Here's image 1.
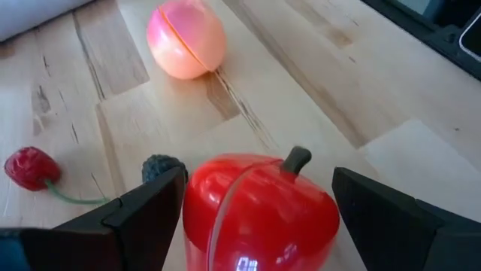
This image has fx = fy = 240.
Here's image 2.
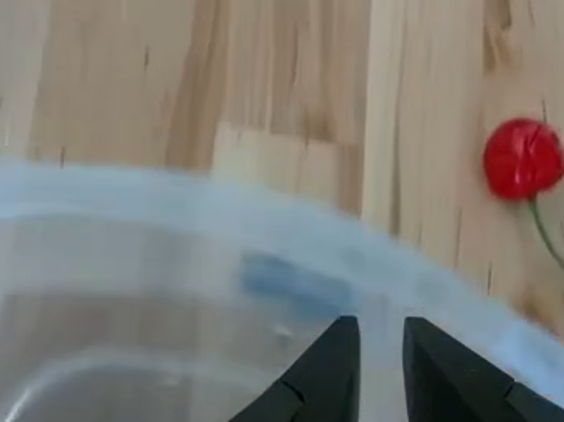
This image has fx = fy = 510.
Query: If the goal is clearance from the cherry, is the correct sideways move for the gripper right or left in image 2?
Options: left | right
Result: left
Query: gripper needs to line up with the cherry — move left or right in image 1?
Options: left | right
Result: left
